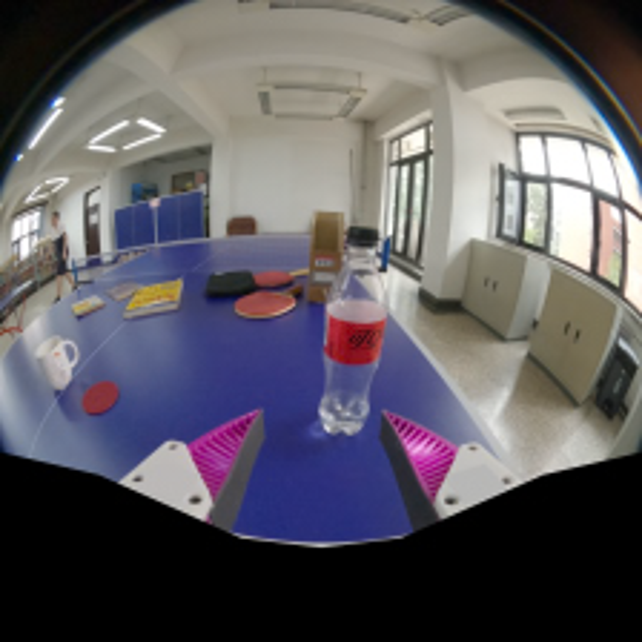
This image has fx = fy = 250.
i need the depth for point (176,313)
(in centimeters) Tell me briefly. Point (176,313) is at a depth of 61.8 centimeters.
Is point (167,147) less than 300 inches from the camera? Yes.
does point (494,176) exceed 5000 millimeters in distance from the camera No.
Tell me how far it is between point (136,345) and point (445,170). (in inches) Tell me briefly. From point (136,345) to point (445,170) it is 127.4 inches.
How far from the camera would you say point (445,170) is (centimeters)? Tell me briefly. The estimated depth of point (445,170) from the camera is 231.2 centimeters.
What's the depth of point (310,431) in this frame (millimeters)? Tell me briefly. In camera coordinates, point (310,431) has a depth of 303 millimeters.
